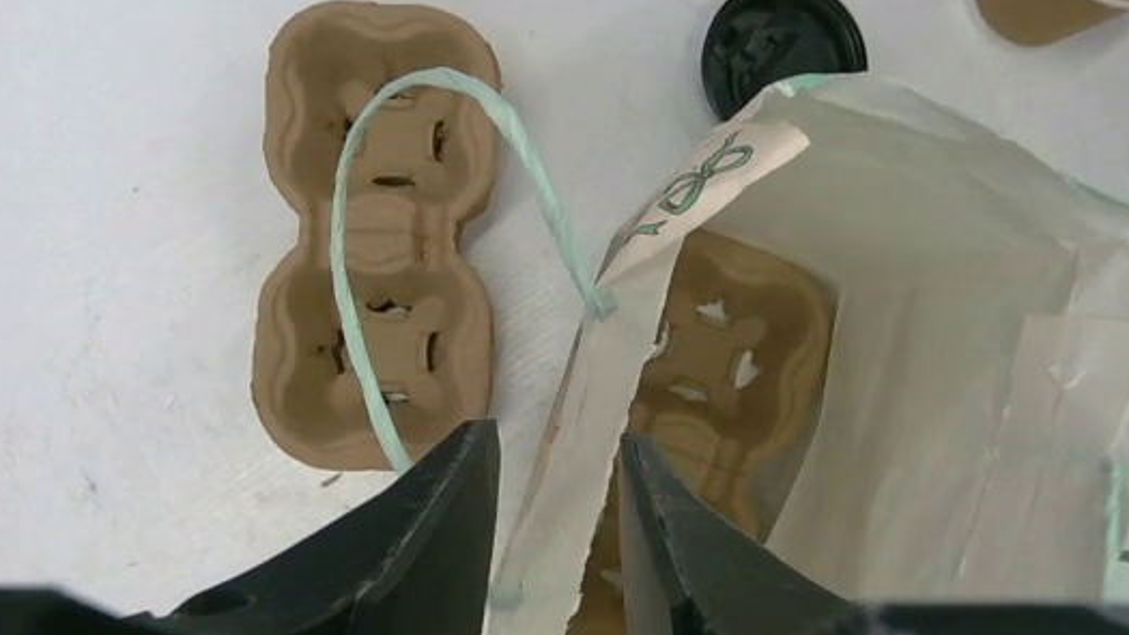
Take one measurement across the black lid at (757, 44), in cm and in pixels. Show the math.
Physical size ≈ 8.3 cm
Edge pixels: (703, 64), (848, 12)
Size in the image = √((848 - 703)² + (64 - 12)²) = 154 px
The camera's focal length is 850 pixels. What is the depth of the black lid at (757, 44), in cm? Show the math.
Distance from the camera = focal length × physical size / size in the image = 850 × 8.3 / 154 = 45.8 cm
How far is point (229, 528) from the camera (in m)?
0.444
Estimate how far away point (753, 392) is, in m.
0.444
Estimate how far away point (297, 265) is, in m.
0.382
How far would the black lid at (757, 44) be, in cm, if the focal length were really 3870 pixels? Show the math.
Distance from the camera = focal length × physical size / size in the image = 3870 × 8.3 / 154 = 208.6 cm
